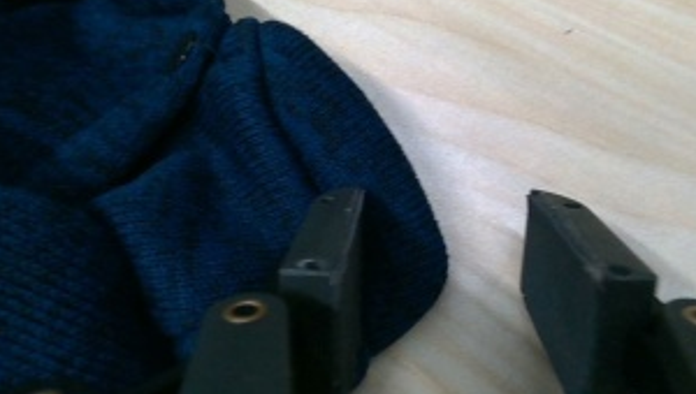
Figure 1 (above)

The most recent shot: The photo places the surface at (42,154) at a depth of 10.6 centimetres.
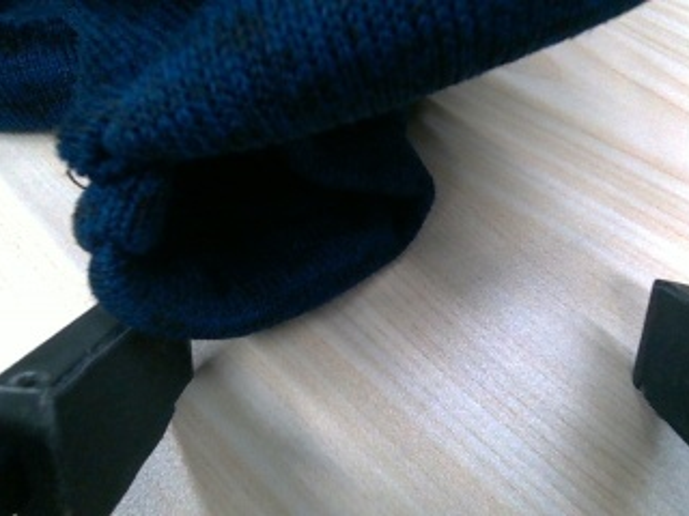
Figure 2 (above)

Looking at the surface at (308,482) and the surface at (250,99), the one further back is the surface at (308,482).
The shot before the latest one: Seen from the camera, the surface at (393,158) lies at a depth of 10.0 centimetres.
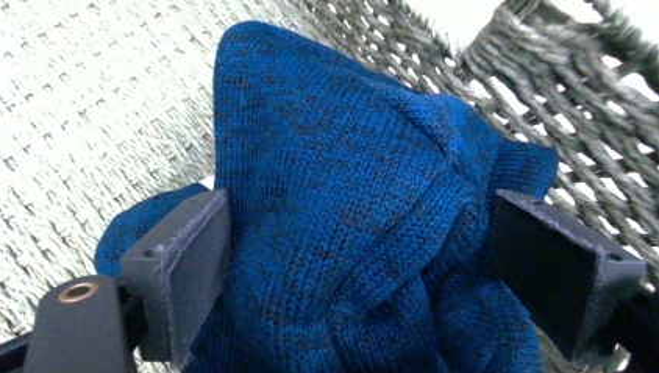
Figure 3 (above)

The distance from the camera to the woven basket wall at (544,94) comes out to 10.6 centimetres.
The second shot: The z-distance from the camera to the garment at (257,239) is 9.0 centimetres.
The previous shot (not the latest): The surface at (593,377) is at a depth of 9.7 centimetres.
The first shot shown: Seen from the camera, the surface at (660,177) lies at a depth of 11.1 centimetres.
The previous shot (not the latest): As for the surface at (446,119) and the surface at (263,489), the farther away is the surface at (446,119).
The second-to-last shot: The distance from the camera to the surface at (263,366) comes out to 10.2 centimetres.
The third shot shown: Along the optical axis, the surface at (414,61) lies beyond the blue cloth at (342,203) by 7.3 centimetres.
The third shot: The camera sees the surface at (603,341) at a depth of 6.6 centimetres.
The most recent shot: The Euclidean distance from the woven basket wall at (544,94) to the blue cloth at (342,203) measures 7.9 centimetres.
